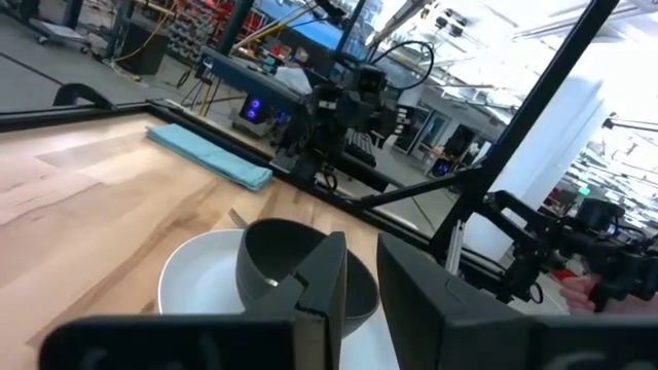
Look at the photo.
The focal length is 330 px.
**Question:** If I'm looking through this camera, how far away is the spot at x=110, y=38, in centimeters? No need to be exact. Digits only.
**Answer:** 303

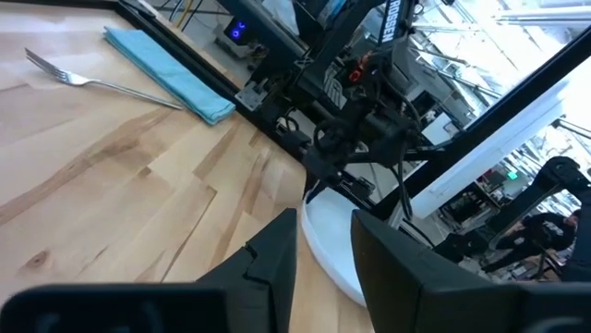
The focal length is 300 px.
**Question:** If I'm looking through this camera, how far away is the spot at x=433, y=165, in centimeters? No need to be exact. Digits only.
**Answer:** 67

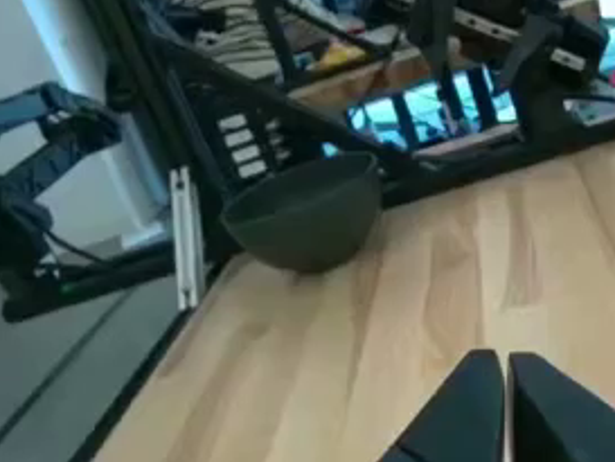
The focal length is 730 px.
**Question:** If I'm looking through this camera, how far away is the spot at x=384, y=289, in centimeters? No need to be exact. Digits only.
**Answer:** 60

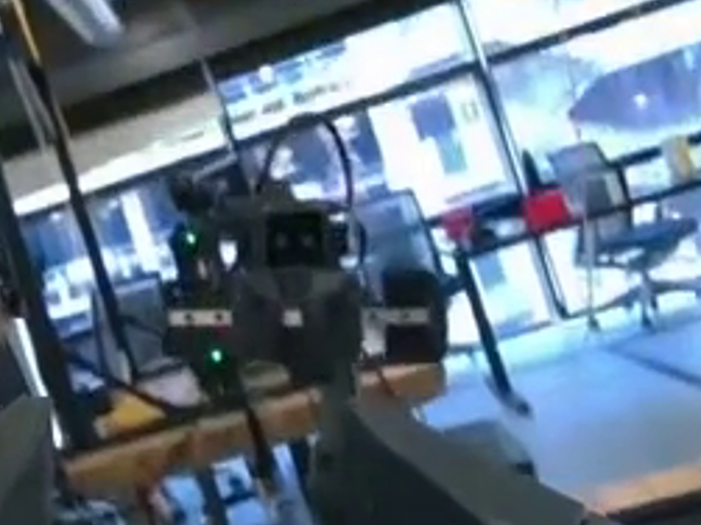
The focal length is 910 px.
**Question:** If I'm looking through this camera, how far away is the spot at x=526, y=241, in centimeters? No need to be exact. Digits only.
**Answer:** 533

